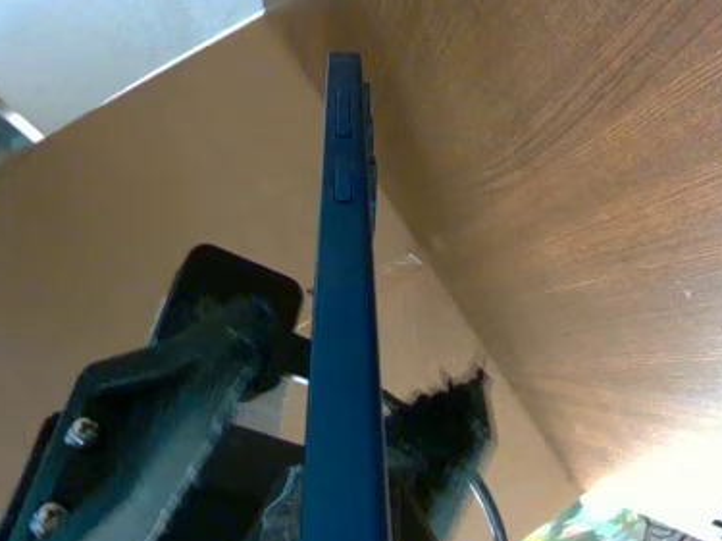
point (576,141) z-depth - 42 centimetres
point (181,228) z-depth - 87 centimetres
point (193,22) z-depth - 83 centimetres
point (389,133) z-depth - 73 centimetres
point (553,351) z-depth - 66 centimetres
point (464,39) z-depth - 47 centimetres
